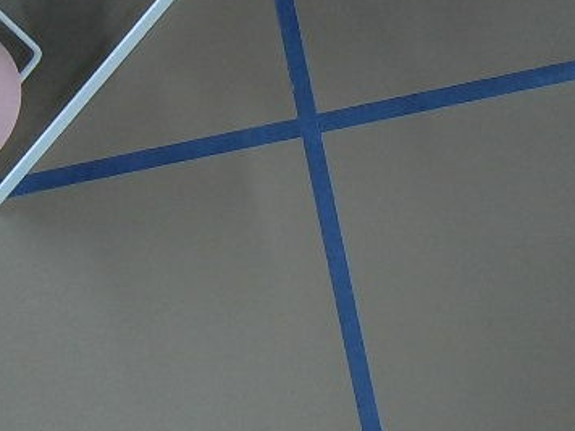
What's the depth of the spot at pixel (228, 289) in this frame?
38.9 cm.
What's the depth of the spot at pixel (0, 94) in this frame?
32.7 cm.
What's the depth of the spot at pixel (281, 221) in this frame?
38.8 cm.
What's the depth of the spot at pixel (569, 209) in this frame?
37.7 cm.
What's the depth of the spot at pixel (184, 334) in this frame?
38.9 cm.
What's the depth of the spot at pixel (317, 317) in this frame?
38.4 cm.
